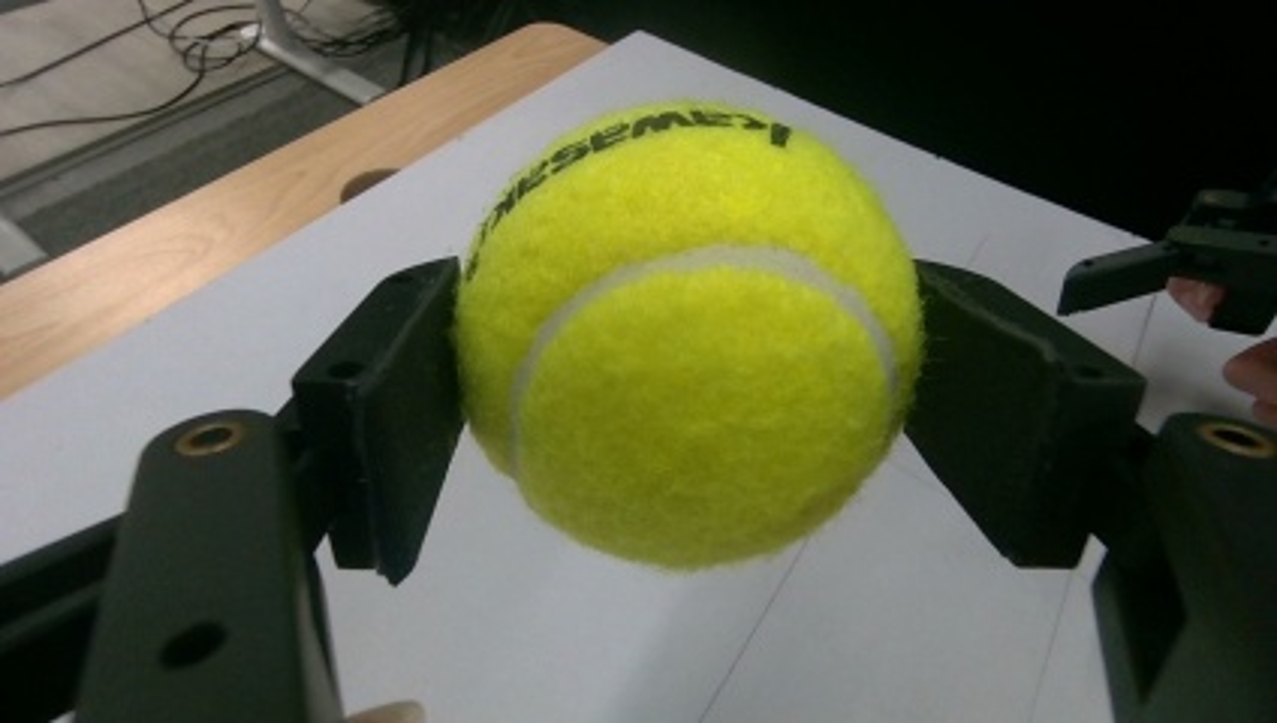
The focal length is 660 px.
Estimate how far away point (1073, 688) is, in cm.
23.3
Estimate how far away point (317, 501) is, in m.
0.074
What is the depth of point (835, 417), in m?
0.068
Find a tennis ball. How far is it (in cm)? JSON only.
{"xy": [688, 323], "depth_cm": 6.1}
